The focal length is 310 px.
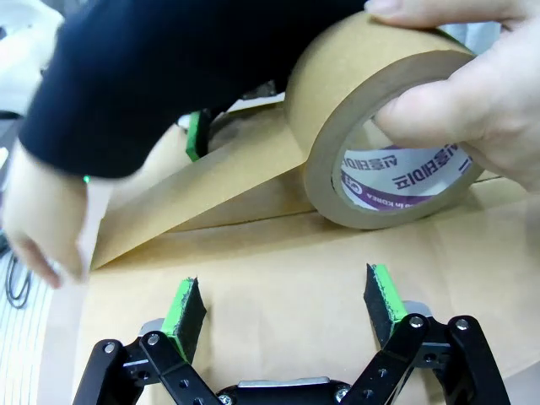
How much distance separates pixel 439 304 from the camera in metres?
0.133

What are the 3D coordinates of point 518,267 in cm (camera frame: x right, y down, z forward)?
(14.0, 3.3, 13.1)

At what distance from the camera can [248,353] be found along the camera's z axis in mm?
137

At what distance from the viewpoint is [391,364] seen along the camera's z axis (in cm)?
7.6

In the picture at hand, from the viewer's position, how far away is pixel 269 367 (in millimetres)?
131

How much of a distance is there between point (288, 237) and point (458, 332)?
0.356 ft

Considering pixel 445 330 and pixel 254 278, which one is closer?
pixel 445 330

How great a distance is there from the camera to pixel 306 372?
0.127m

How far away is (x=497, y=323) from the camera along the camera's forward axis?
0.385ft

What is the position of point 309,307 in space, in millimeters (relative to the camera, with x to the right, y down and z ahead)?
(19, 49, 146)

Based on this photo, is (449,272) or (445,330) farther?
(449,272)

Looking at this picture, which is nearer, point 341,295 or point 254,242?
point 341,295

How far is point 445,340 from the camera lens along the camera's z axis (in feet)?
0.278

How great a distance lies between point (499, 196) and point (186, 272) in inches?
7.99

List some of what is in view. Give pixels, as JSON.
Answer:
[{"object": "tape roll", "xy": [381, 138]}]

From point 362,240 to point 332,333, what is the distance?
0.055m

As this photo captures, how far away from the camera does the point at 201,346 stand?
0.144 meters

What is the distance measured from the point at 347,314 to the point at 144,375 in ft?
0.314
